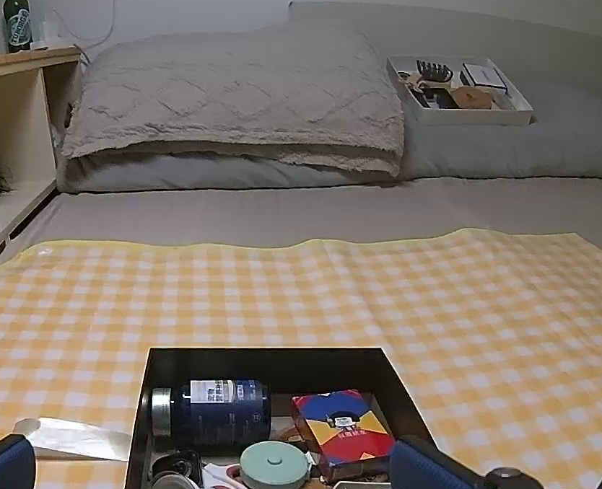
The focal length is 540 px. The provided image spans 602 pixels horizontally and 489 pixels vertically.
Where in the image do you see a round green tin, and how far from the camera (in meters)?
(272, 467), 0.366 meters

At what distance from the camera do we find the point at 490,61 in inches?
56.75

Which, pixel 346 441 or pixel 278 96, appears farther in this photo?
pixel 278 96

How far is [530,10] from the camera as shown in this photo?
4.842 ft

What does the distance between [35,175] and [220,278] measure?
624 millimetres

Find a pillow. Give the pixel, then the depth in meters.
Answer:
(236, 106), 1.090 meters

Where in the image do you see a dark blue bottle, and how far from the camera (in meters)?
(221,409), 0.395 meters

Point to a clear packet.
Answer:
[70,438]

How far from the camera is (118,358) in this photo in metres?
0.528

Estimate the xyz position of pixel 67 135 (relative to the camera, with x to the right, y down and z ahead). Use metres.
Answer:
(-0.472, -0.238, 1.026)

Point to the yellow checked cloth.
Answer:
(359,293)

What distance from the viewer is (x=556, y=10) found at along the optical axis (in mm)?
1484

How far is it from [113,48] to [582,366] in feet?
3.778

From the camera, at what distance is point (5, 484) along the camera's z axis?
10.0cm

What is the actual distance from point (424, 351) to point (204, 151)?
0.705 meters

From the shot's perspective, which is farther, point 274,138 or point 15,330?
point 274,138

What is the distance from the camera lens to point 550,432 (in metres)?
0.445

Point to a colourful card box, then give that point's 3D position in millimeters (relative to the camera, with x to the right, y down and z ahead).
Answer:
(344, 434), at (37, 146, 401)

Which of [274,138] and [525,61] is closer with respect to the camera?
[274,138]

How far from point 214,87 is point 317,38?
0.987 ft

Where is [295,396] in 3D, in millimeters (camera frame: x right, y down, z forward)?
(-3, 133, 460)

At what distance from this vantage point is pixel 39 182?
1.071 m

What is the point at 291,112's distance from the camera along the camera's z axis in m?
1.106
